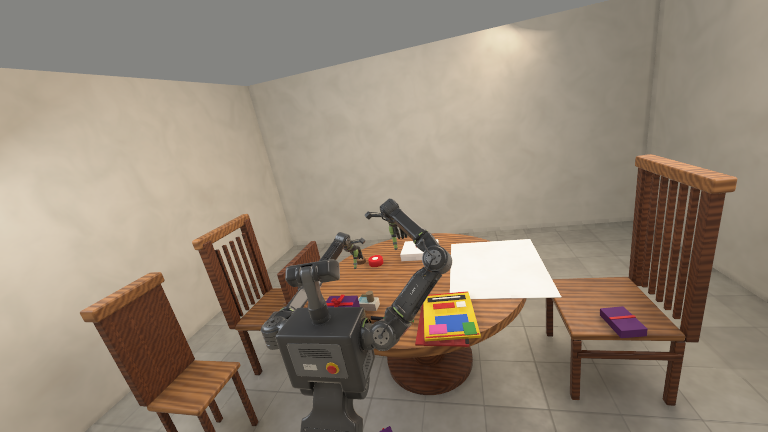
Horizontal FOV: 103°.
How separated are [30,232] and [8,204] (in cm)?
21.6

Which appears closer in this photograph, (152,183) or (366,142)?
(152,183)

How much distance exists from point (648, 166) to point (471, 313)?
4.452 ft

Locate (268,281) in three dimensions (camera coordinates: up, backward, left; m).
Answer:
(-0.604, -2.825, 1.066)

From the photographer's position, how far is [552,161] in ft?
13.05

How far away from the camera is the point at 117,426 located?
231.5cm

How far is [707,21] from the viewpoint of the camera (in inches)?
104.80

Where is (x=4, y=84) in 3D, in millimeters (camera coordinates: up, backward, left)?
(892, -2076, 2574)

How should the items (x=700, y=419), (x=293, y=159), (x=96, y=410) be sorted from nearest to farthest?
(x=700, y=419) → (x=96, y=410) → (x=293, y=159)

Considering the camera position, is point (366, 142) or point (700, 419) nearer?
point (700, 419)

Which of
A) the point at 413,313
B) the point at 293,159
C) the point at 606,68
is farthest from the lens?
the point at 293,159

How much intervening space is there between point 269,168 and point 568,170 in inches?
169.31

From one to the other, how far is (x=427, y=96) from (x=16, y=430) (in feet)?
15.29

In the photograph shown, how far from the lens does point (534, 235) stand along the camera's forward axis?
4.10 meters

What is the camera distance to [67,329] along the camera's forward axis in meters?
2.28

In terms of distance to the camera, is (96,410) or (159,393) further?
(96,410)

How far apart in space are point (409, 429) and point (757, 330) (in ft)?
8.27

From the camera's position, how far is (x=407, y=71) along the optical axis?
3.98m

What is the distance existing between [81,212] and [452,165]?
3.88 metres

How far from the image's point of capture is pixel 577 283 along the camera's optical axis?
2.18 metres

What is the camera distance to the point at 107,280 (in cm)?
255.7

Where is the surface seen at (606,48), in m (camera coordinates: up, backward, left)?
(1.892, -3.458, -2.514)

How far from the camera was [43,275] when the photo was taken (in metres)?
2.18
